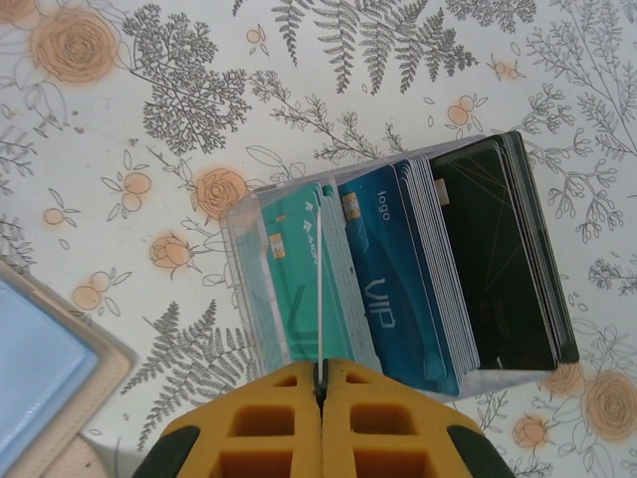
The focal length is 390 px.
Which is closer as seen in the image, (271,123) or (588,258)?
(271,123)

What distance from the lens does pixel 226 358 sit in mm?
198

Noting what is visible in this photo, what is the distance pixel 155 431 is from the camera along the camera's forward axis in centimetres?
19.0

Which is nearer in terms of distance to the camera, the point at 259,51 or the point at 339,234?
the point at 339,234

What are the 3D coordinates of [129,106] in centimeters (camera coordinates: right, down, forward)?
(-9.8, -6.9, 20.2)

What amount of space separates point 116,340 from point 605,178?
0.975 ft

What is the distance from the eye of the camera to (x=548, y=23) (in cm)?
24.8

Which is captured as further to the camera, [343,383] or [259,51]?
[259,51]

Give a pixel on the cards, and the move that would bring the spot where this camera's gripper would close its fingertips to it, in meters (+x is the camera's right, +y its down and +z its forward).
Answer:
(383, 289), offset (0.026, -0.013, 0.070)

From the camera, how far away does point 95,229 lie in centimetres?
19.4

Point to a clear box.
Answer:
(249,279)

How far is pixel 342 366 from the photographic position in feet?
0.282

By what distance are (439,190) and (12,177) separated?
0.202 meters

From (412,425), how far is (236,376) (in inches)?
5.88

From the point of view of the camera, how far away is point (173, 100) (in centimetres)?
20.6

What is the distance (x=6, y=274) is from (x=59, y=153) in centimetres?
6.3

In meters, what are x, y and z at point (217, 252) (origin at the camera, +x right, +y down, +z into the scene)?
(-0.053, 0.007, 0.202)

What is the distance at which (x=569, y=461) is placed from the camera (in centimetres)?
22.3

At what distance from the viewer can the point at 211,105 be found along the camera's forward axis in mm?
209
